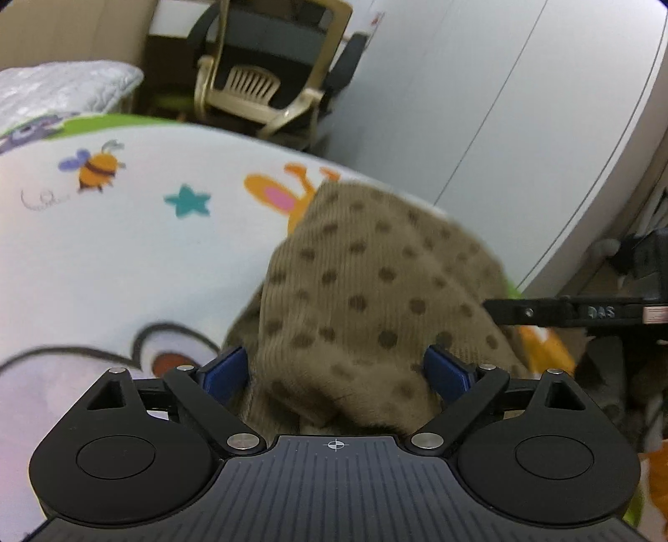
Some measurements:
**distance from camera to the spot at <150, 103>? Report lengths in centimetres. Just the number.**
99.2

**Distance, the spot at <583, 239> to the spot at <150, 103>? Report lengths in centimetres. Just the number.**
162.2

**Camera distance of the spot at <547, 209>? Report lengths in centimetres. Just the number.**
60.3

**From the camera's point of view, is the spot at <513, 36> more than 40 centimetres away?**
Yes

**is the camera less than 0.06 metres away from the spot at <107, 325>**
No

